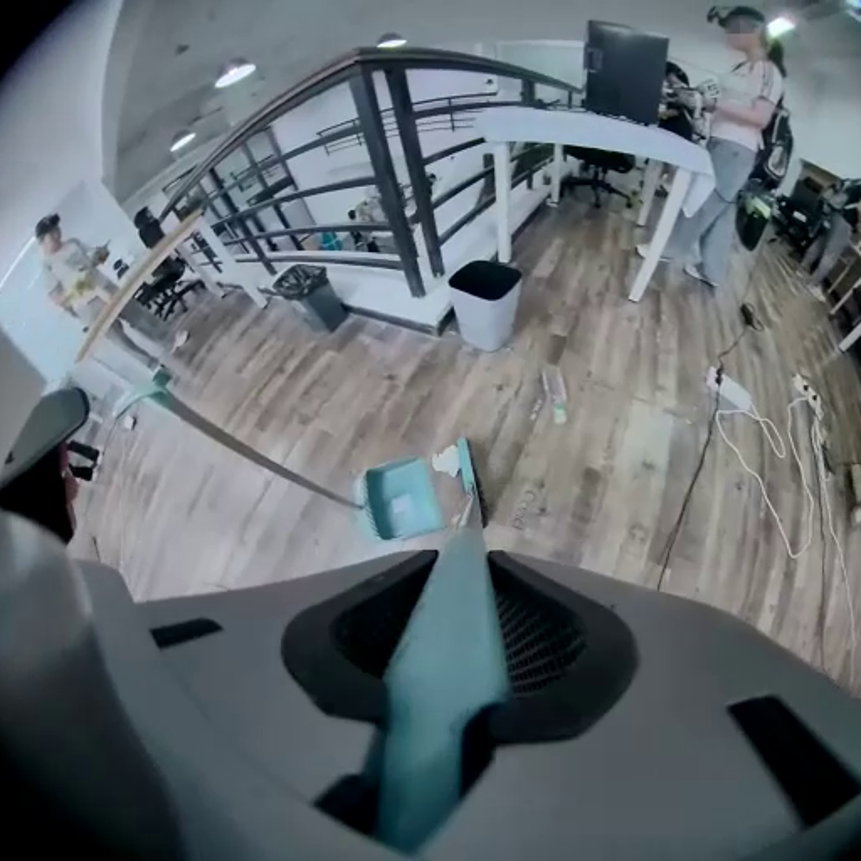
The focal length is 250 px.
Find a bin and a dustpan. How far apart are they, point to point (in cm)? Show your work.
Bin: at (486, 301), depth ≈ 74.7 cm
Dustpan: at (401, 501), depth ≈ 78.5 cm
Difference in the image plane ≈ 69.1 cm
Depth difference = 78.5 - 74.7 = 3.8 cm
Distance = √(difference in the image plane² + depth difference²) = √(69.1² + 3.8²) = 69.2 cm
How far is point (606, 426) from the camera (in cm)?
82.2
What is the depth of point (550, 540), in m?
0.697
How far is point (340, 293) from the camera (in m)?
1.129
